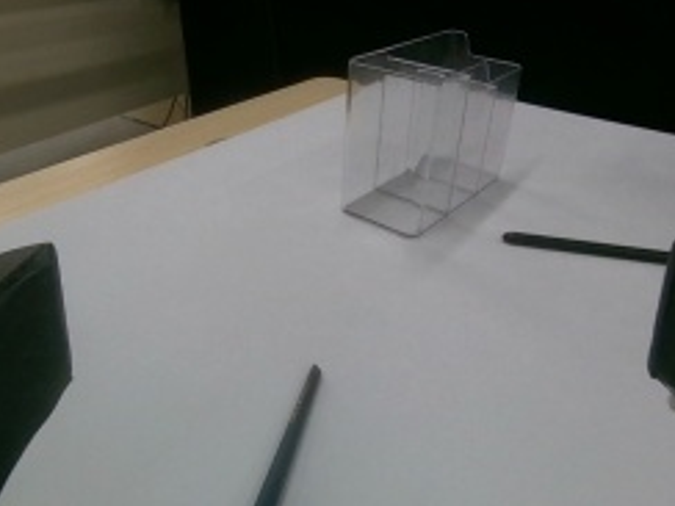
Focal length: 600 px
Query: what depth is the surface at (x=297, y=324) at
Result: approximately 11.8 in
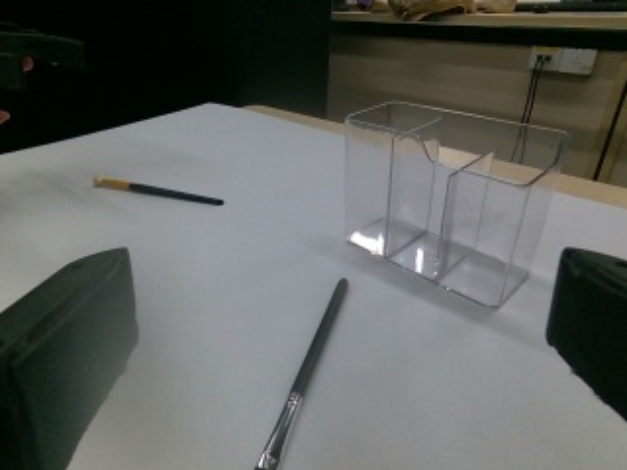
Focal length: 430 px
Query: what depth is the surface at (x=185, y=355) at
Result: approximately 9.5 in
